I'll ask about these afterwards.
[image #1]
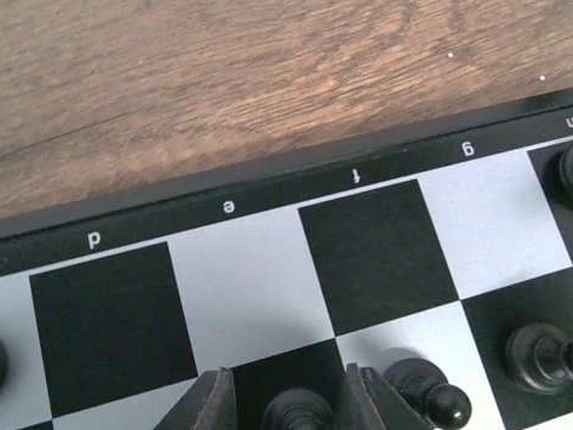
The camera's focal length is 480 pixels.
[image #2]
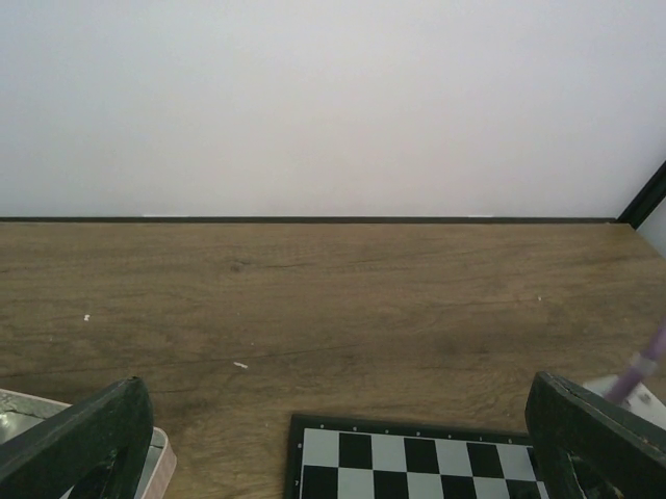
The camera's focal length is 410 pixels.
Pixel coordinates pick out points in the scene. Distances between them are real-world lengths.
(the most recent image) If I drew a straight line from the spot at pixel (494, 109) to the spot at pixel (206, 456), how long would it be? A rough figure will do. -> My estimate is 23 inches.
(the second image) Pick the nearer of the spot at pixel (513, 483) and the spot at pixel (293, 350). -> The closer one is the spot at pixel (513, 483).
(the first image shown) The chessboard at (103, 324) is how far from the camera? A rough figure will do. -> It's about 4 inches away.
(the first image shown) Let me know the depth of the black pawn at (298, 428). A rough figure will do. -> About 4 inches from the camera.
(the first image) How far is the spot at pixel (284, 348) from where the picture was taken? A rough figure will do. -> Depth: 4 inches.
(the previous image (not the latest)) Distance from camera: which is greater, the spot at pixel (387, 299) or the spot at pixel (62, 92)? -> The spot at pixel (62, 92), I'd say.
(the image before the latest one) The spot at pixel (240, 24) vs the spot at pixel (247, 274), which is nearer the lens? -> The spot at pixel (247, 274).
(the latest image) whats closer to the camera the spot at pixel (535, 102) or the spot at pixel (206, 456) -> That would be the spot at pixel (206, 456).
